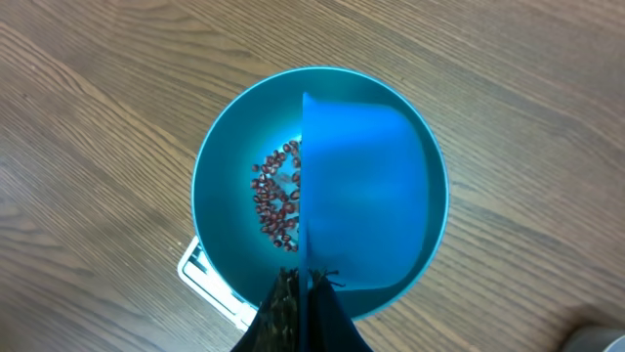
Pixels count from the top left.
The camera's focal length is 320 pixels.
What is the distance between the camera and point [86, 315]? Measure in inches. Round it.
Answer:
I'd say 13 inches.
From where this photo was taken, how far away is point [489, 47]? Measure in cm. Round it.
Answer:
Maybe 30 centimetres.
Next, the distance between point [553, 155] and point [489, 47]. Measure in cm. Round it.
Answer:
It comes to 12 centimetres.
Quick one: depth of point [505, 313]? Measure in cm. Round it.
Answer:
27 centimetres from the camera.
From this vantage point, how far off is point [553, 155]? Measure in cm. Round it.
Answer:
Its depth is about 28 centimetres.
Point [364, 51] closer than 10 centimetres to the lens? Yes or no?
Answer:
No
